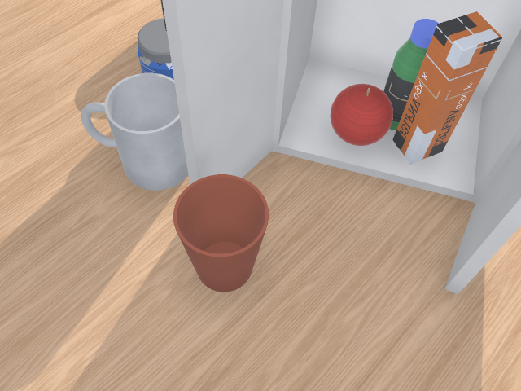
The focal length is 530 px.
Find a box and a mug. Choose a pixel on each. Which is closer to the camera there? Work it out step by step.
Box: at (445, 85), depth ~ 50.6 cm
Mug: at (143, 112), depth ~ 60.2 cm
Depths: 50.6 < 60.2
Closer to the camera: box
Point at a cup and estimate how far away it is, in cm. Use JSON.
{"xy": [221, 229], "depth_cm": 54.7}
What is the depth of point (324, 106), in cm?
65.9
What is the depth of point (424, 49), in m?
0.546
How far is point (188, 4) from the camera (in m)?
0.360
